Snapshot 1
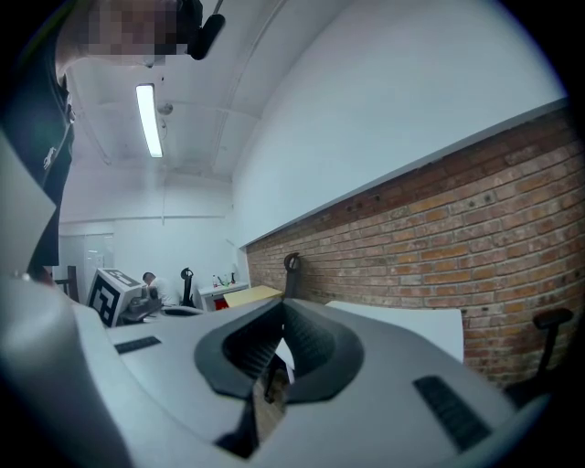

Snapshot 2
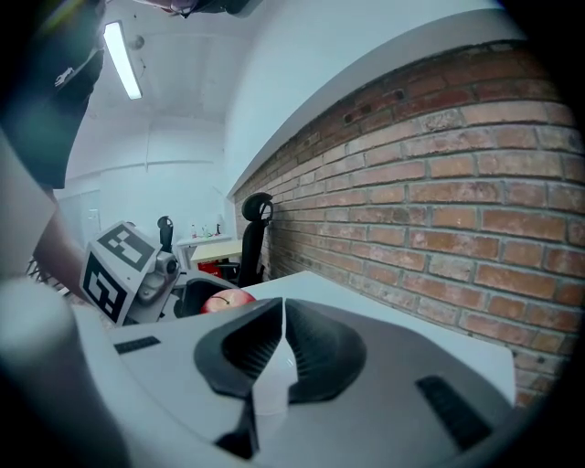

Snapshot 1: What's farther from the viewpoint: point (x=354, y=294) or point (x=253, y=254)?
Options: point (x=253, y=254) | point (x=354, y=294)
point (x=253, y=254)
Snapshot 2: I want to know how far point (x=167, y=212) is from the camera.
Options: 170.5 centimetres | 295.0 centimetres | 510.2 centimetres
170.5 centimetres
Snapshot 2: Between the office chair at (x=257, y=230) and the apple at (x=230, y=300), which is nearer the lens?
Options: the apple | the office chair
the apple
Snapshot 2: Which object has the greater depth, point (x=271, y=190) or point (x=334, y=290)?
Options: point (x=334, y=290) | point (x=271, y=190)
point (x=271, y=190)
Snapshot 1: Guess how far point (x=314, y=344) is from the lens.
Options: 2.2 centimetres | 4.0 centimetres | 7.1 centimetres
7.1 centimetres
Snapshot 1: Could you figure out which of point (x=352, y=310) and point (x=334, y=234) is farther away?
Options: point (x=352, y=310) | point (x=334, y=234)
point (x=334, y=234)
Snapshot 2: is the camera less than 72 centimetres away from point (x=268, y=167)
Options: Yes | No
No
